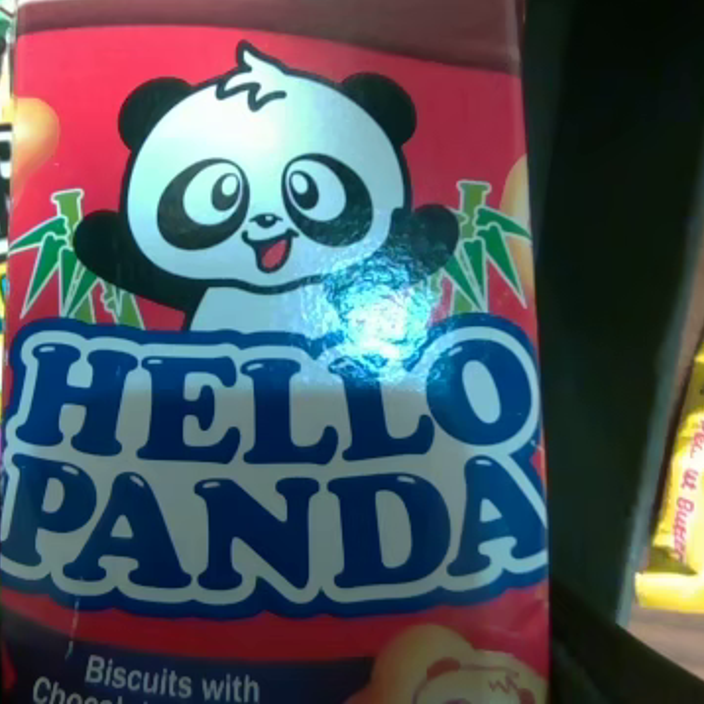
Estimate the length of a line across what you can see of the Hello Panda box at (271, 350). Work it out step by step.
Real size: about 5.2 cm
Endpoints: (8, 350), (535, 350)
Apparent size = 535 - 8 = 527 px
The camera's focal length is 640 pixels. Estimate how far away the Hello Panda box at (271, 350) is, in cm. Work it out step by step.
Distance = focal length * real size / apparent size = 640 * 5.2 / 527 = 6.3 cm
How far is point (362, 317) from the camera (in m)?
0.061
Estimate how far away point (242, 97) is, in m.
0.064
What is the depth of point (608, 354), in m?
0.146
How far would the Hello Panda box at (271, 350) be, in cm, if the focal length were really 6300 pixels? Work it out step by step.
Distance = focal length * real size / apparent size = 6300 * 5.2 / 527 = 62.2 cm
